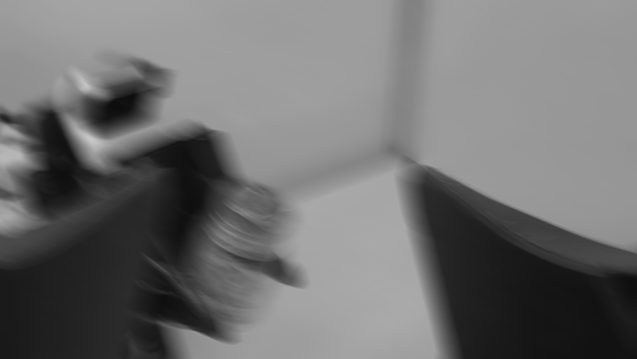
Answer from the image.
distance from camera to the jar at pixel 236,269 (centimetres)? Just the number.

23.0

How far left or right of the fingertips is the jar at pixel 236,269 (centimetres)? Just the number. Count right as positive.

-2.8

